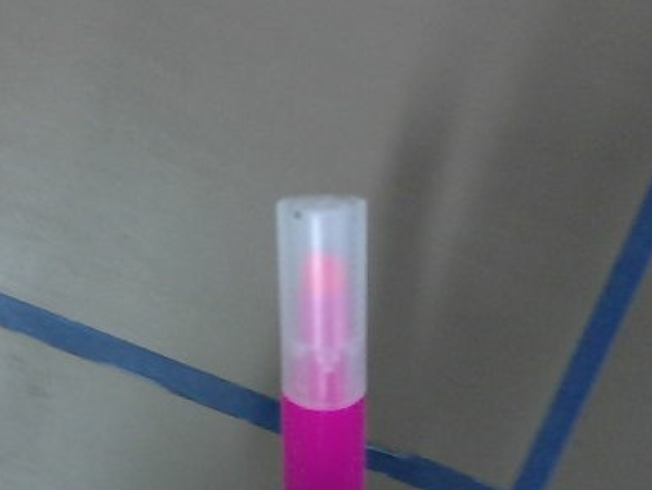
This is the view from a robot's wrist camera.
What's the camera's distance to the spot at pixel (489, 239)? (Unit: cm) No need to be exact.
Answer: 25
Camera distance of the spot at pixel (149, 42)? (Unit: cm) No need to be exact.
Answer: 24
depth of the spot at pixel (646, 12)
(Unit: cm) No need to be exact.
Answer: 25
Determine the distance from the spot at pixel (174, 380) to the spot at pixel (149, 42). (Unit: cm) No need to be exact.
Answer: 11
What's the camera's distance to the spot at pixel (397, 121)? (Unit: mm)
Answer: 243
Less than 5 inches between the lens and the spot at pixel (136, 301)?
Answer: No.
